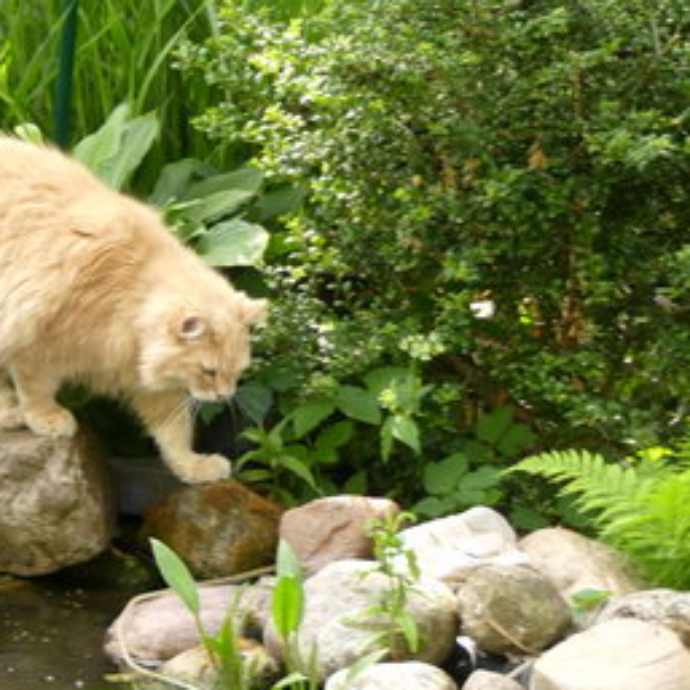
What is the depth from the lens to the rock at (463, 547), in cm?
487.1
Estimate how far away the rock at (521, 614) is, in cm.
452.3
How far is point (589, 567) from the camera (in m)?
4.75
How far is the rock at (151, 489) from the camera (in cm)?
573.0
